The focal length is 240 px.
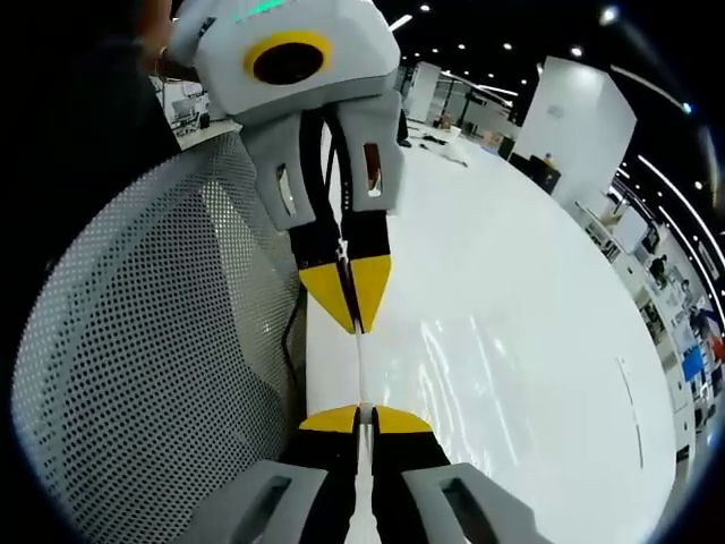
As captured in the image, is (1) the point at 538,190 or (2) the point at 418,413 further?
(1) the point at 538,190

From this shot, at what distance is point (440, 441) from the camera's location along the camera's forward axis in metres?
0.158

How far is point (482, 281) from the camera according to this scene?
298mm

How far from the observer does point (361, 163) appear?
0.104 m

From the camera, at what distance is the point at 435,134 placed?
1041mm

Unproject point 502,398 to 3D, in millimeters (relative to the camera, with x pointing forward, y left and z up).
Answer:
(191, -138, -108)

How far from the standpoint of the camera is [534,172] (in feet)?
5.758

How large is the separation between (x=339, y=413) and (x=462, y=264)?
27.9cm

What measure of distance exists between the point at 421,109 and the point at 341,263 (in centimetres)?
629.2

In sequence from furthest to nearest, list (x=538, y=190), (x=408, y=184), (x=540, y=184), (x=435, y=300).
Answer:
1. (x=540, y=184)
2. (x=538, y=190)
3. (x=408, y=184)
4. (x=435, y=300)

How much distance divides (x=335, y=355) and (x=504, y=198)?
0.675 meters

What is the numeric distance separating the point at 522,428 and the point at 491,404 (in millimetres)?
51

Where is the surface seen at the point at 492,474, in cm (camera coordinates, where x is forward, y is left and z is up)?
(13.9, -11.2, -16.1)

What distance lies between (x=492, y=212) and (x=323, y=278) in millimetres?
501

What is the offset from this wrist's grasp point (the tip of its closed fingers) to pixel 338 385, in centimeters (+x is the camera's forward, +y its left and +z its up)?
(5.0, 3.1, -2.1)

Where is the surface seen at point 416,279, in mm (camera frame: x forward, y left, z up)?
(274, -61, 12)

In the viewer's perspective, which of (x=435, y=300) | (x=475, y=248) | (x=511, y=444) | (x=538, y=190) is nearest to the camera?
(x=511, y=444)

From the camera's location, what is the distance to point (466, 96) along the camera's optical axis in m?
3.908

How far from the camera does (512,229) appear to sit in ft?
1.468

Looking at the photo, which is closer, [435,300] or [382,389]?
[382,389]

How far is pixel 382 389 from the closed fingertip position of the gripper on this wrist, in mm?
60

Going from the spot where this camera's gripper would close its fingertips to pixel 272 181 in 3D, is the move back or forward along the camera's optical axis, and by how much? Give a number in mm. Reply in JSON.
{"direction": "back", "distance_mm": 19}

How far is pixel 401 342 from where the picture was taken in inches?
8.45

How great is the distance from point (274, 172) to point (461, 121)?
20.600 feet

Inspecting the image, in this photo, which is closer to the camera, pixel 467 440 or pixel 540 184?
pixel 467 440

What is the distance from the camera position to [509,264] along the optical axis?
0.346 metres

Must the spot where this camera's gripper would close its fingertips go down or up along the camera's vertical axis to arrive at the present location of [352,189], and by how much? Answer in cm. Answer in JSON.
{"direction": "up", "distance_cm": 10.5}
